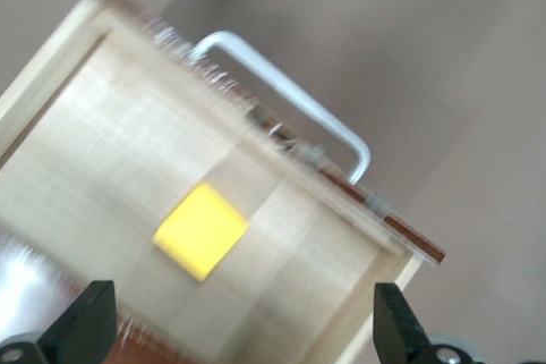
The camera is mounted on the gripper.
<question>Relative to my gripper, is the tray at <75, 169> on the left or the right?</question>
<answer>Left, that's it.</answer>
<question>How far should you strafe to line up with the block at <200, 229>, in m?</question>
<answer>Estimate: 0.042 meters left.</answer>
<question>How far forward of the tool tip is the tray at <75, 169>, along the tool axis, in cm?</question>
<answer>16.4 centimeters along the approach axis.</answer>
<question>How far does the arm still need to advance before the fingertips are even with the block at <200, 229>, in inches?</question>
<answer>The block at <200, 229> is 6.2 inches ahead.</answer>
